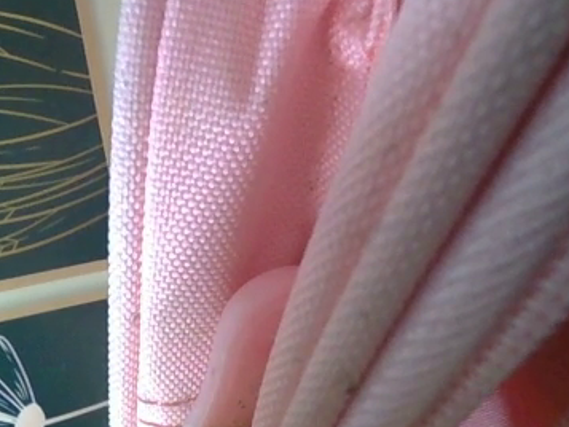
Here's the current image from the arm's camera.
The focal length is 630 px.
Q: What is the distance between the camera and point x=168, y=137?
A: 136 mm B: 54 mm C: 85 mm
A: C: 85 mm
Q: Work out how far point x=392, y=230 is from the camera's viewpoint.
A: 56 mm B: 40 mm C: 80 mm
A: A: 56 mm
Q: Compared with point x=228, y=182, is point x=62, y=228 closer to the camera?
A: No B: Yes
A: A: No
Q: I'd like the distance from the camera to point x=185, y=395.
A: 50 mm B: 14 mm C: 97 mm D: 26 mm
A: C: 97 mm
